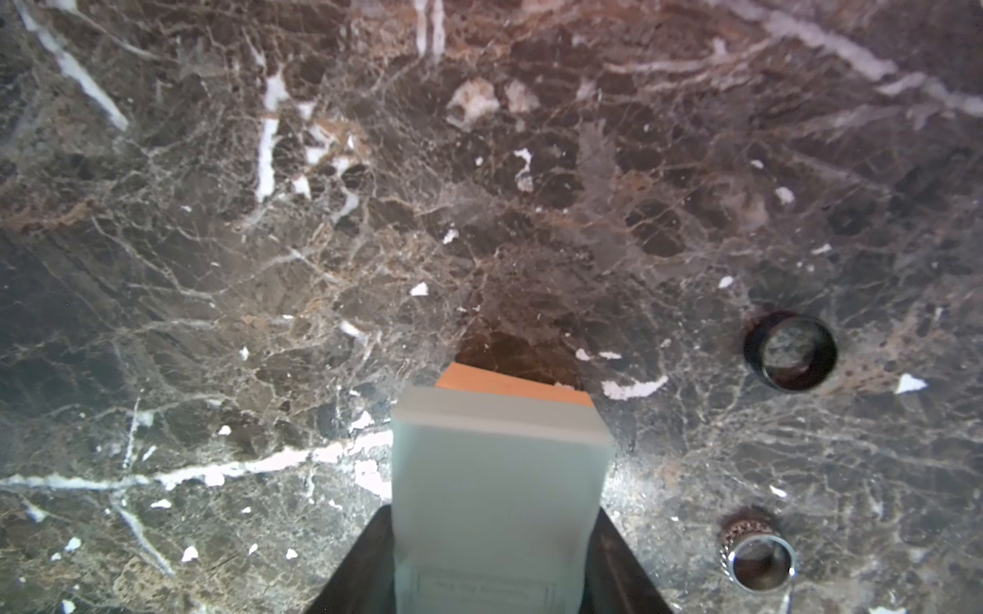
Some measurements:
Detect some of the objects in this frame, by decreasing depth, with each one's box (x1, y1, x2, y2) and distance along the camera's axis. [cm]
silver metal ring: [720, 519, 798, 593]; 12.2 cm
black ring: [744, 312, 838, 392]; 10.8 cm

